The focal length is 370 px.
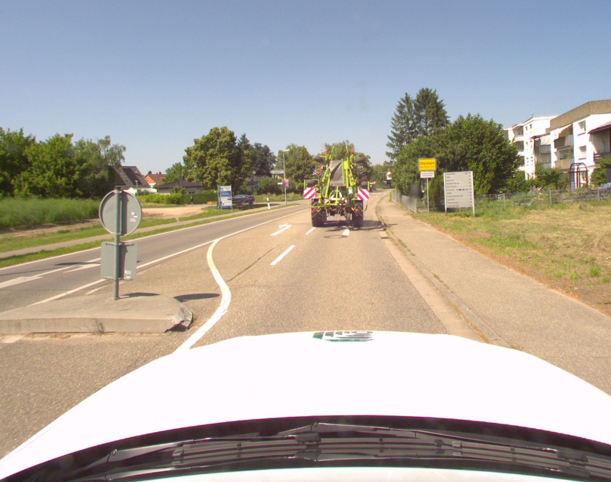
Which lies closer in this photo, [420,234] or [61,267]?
[61,267]

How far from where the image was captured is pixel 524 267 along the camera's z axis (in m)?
6.30

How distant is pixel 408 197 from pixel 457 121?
6198 mm

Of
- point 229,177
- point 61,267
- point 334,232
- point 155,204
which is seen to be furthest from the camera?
point 155,204

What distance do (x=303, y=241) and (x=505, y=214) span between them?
40.9 ft

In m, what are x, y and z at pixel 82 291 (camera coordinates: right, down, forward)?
(-3.58, 0.76, 6.54)

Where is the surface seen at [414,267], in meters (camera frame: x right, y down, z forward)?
(2.26, 0.52, 7.49)

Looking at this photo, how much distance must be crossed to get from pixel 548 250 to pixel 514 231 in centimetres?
383

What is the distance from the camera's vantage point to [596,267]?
555cm

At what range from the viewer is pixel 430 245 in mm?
9778

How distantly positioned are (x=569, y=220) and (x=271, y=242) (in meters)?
12.5

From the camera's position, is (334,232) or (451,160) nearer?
(334,232)

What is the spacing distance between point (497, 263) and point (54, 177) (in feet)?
226

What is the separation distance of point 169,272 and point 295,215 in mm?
17696

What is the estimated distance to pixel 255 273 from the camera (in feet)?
24.4

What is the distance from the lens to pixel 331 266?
25.6ft

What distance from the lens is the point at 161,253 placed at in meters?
10.3

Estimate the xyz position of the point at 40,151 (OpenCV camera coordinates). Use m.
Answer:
(-41.44, -14.23, 60.92)

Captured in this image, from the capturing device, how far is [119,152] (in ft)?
219

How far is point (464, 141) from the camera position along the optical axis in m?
23.7

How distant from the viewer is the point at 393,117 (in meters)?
65.4

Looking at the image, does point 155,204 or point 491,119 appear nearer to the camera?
point 491,119

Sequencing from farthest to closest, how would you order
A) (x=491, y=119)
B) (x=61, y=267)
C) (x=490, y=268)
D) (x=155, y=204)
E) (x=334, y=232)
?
(x=155, y=204) → (x=491, y=119) → (x=334, y=232) → (x=61, y=267) → (x=490, y=268)
